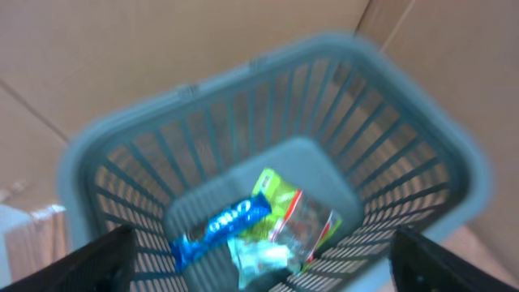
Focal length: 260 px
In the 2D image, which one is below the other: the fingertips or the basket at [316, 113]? The fingertips
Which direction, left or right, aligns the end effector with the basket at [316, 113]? Right
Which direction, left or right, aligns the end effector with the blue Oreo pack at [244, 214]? Left
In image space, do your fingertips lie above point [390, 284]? Yes
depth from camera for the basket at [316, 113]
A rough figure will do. ~516 millimetres
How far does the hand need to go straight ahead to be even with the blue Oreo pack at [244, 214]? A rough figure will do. ~302 millimetres
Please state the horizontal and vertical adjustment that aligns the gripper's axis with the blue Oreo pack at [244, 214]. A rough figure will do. 29 millimetres left; 246 millimetres down
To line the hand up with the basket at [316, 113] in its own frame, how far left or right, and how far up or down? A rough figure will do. 109 millimetres right; 95 millimetres down
